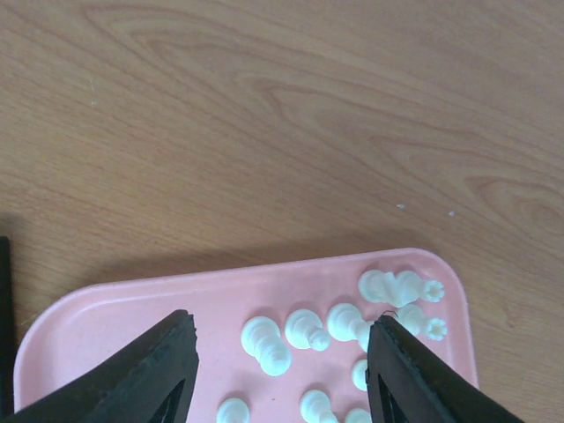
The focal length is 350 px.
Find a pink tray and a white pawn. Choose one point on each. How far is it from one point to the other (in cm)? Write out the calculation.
Pink tray: pixel (100, 317), depth ≈ 15.8 cm
White pawn: pixel (261, 341), depth ≈ 17.2 cm
Difference across the image ≈ 7.5 cm
Depth difference = 17.2 - 15.8 = 1.4 cm
Distance = sqrt(difference across the image^2 + depth difference^2) = sqrt(7.5^2 + 1.4^2) = 7.6 cm
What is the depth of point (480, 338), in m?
0.208
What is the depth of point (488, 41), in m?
0.234
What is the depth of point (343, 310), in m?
0.183
